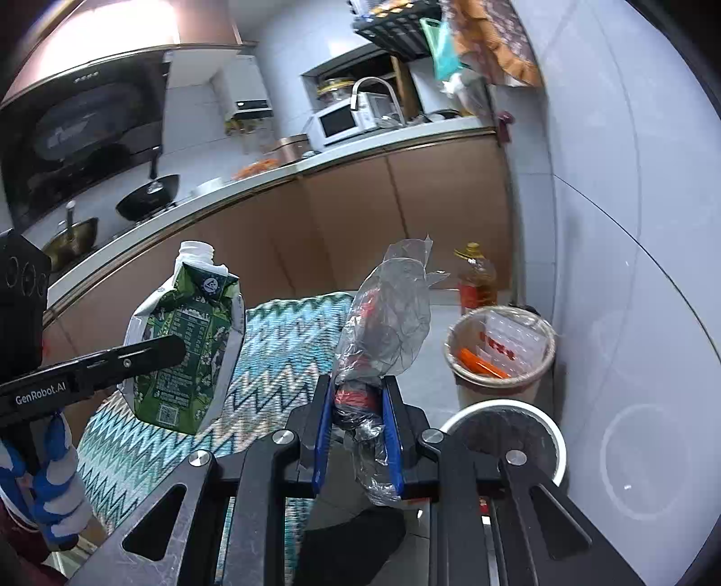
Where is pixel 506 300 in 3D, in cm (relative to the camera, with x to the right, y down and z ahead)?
(64.1, -5.6, 106.3)

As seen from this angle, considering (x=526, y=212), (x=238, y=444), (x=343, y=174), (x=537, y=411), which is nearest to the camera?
(x=238, y=444)

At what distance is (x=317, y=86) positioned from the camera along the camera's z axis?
143.5 centimetres

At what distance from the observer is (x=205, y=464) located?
0.196ft

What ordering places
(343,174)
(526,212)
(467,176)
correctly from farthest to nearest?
1. (343,174)
2. (467,176)
3. (526,212)

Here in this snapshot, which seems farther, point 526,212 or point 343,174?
point 343,174

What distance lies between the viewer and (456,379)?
59.8 cm

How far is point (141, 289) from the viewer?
64.3 centimetres

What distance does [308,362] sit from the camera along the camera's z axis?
402 mm

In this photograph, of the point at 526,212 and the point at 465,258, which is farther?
the point at 465,258

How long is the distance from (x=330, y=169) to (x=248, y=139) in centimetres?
88.7

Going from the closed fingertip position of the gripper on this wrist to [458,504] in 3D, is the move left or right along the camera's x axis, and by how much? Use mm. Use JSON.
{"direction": "right", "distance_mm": 22}

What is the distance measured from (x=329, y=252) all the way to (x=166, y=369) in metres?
1.296

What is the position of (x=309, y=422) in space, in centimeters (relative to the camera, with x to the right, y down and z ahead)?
(-1.5, 3.5, 8.5)

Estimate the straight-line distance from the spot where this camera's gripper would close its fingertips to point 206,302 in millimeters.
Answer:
112

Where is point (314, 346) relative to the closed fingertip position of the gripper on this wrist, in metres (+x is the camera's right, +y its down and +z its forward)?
(-0.065, 0.014, 0.296)

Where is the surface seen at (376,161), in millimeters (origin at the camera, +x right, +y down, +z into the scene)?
(80, -616, 999)

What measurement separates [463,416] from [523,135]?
0.768m

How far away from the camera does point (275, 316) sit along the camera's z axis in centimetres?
57.8

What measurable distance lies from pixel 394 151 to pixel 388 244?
0.415m

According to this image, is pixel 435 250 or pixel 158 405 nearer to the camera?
pixel 158 405

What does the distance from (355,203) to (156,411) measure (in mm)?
1169

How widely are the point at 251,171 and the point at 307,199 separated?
310 millimetres

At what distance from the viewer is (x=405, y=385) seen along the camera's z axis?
926 mm

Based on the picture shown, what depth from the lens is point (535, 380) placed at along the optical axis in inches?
18.44

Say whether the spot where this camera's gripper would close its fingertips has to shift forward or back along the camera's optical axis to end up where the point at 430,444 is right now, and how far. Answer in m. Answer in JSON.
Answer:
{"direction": "back", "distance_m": 0.056}

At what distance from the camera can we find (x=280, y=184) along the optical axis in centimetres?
109.1
